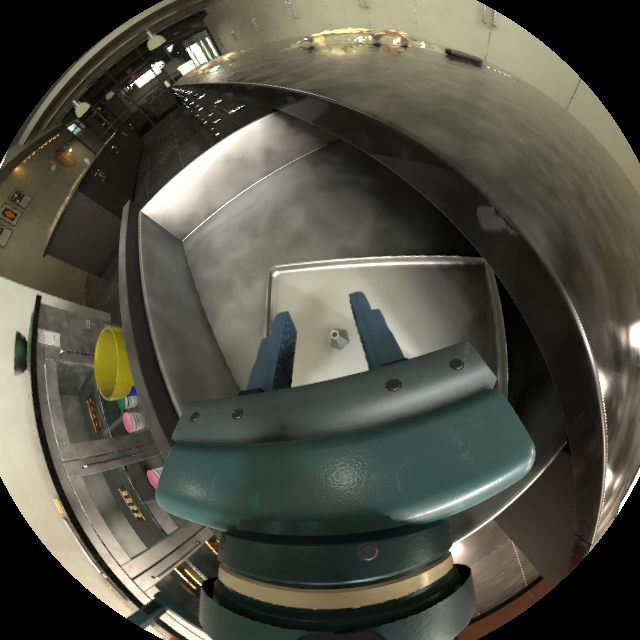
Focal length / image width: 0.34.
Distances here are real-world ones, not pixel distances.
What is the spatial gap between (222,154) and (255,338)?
29.1cm

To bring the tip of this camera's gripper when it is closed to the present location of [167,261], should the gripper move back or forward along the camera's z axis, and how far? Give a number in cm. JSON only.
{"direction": "forward", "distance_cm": 10.0}

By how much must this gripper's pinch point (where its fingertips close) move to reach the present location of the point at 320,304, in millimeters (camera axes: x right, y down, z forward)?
(-1, -14, 102)

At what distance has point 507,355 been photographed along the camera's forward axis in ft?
0.61

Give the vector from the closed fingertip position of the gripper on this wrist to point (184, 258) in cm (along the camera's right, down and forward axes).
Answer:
(-23.7, -10.3, 15.9)

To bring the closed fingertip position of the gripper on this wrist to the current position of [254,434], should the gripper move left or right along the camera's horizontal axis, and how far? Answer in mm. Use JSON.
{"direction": "left", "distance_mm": 20}

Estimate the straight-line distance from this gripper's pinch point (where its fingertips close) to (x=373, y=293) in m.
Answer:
0.12

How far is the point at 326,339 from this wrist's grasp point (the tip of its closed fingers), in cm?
9.7

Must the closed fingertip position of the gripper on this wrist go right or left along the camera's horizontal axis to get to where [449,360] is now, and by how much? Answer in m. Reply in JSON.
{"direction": "right", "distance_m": 0.038}

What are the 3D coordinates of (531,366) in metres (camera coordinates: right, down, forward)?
(0.292, 0.064, 0.188)

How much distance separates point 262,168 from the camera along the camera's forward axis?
1.005 feet

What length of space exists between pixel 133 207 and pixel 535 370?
653 mm

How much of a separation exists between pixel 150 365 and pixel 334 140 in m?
0.47

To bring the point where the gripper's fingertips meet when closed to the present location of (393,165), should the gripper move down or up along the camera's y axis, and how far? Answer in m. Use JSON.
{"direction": "up", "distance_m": 0.101}

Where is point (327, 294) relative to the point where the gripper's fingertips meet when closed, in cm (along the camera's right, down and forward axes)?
(0.8, -2.6, 10.3)

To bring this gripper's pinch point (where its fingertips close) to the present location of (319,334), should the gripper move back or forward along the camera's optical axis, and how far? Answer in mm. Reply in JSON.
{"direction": "forward", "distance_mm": 95}

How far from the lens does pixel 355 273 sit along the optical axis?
10.02 inches

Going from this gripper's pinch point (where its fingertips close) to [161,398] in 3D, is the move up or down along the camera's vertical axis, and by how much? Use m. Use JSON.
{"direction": "down", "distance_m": 0.071}

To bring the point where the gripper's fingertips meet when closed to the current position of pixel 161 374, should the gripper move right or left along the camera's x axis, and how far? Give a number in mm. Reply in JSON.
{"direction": "left", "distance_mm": 147}

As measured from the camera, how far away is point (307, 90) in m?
0.11
